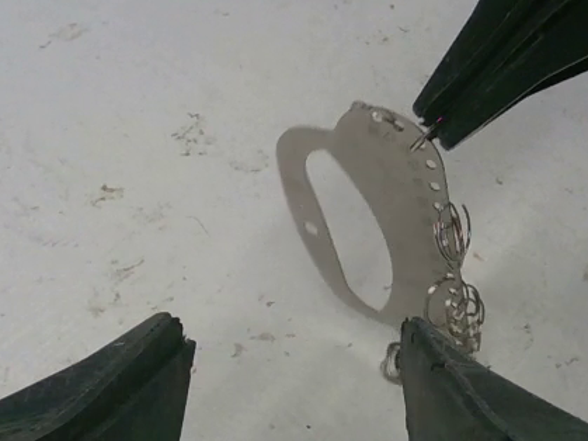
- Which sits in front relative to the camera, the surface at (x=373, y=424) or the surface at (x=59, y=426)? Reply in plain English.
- From the camera's viewpoint, the closer of the surface at (x=373, y=424) and the surface at (x=59, y=426) is the surface at (x=59, y=426).
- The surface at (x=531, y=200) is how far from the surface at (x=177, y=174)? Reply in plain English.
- Straight-line distance, the surface at (x=177, y=174) to the surface at (x=531, y=200): 8.9 inches.
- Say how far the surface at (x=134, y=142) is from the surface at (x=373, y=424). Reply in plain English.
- The segment joining the surface at (x=134, y=142) and the surface at (x=373, y=424) has a length of 9.4 inches.
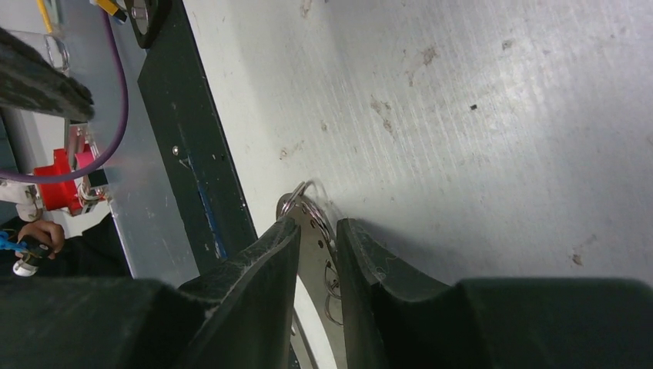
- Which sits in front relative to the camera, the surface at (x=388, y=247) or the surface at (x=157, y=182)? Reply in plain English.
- From the camera's viewpoint, the closer of the surface at (x=388, y=247) and the surface at (x=157, y=182) is the surface at (x=388, y=247).
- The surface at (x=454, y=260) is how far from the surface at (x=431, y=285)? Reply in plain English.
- Straight-line distance, the surface at (x=431, y=285) to the surface at (x=454, y=260): 1.8 inches.
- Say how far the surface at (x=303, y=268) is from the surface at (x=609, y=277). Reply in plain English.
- The segment joining the surface at (x=303, y=268) and the surface at (x=609, y=277) has a length of 5.2 inches.
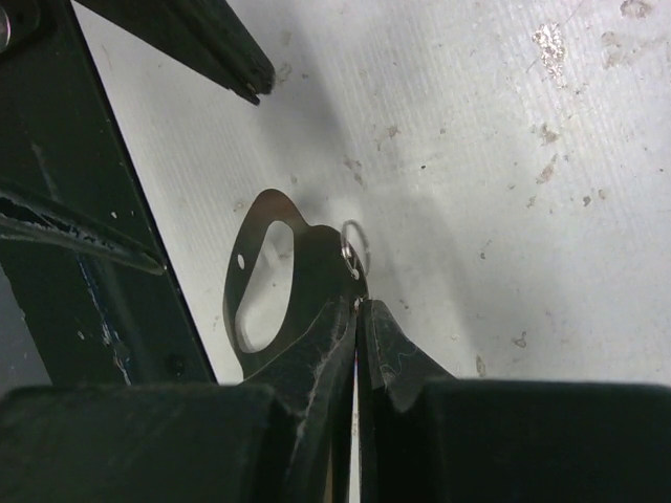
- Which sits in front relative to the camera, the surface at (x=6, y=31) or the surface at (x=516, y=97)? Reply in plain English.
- From the camera's viewpoint, the closer of the surface at (x=6, y=31) and the surface at (x=516, y=97) is the surface at (x=516, y=97).
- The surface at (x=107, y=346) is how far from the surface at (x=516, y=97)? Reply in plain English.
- Straight-line distance, the surface at (x=516, y=97) to the surface at (x=107, y=346): 11.2 inches.
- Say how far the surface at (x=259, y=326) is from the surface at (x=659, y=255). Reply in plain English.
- The segment joining the surface at (x=259, y=326) and the surface at (x=659, y=255) has a length of 7.9 inches.
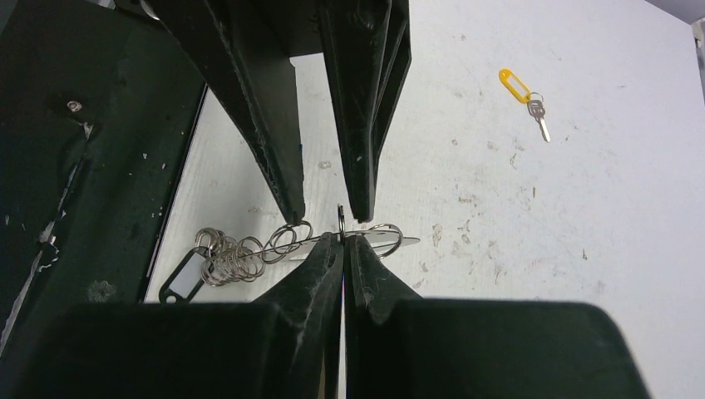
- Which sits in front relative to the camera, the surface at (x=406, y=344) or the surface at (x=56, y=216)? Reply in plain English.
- From the camera's viewpoint, the closer of the surface at (x=406, y=344) and the surface at (x=56, y=216) is the surface at (x=406, y=344).
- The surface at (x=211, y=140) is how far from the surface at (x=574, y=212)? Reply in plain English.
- Straight-line distance, the surface at (x=574, y=212) to the surface at (x=211, y=140): 15.5 inches.
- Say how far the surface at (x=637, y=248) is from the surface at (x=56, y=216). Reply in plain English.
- The segment joining the surface at (x=637, y=248) and the surface at (x=56, y=216) has a length of 22.8 inches.
